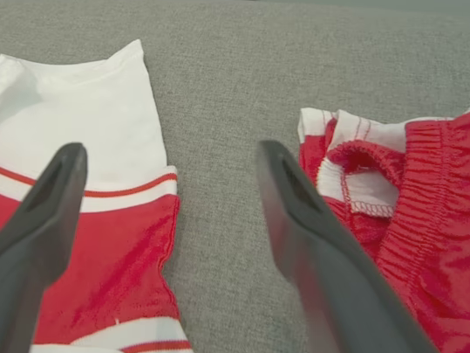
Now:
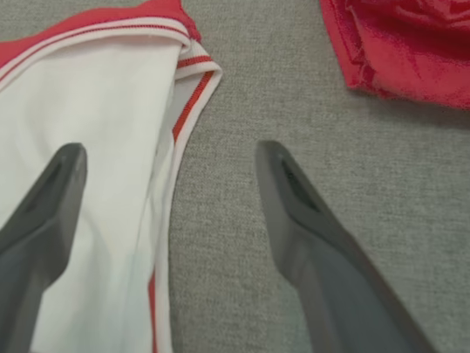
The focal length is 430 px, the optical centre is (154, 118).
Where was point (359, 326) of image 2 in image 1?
on the gripper
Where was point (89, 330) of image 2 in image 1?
out of view
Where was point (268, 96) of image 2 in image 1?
out of view
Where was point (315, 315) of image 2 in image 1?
on the gripper
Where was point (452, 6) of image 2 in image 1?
out of view
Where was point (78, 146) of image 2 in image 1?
on the gripper
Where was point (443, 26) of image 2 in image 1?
out of view
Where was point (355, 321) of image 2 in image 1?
on the gripper
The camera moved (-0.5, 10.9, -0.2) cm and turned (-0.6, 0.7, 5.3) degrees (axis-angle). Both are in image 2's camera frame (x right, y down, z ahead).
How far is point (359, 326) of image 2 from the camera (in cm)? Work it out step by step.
In image 1: it moves with the camera, so can't triangulate
Estimated depth ≈ 6.4 cm
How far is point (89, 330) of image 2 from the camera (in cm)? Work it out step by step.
In image 1: out of view, so can't triangulate
Estimated depth ≈ 11.5 cm
